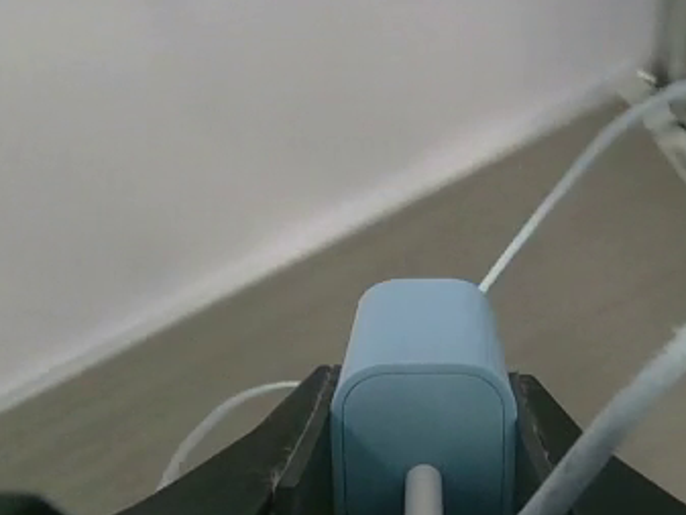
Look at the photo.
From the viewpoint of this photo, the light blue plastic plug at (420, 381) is 113mm away.
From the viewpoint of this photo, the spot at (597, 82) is 556mm away.
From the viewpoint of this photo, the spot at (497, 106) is 540mm away.
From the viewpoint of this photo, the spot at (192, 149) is 466mm away.
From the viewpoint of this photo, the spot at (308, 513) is 104mm away.
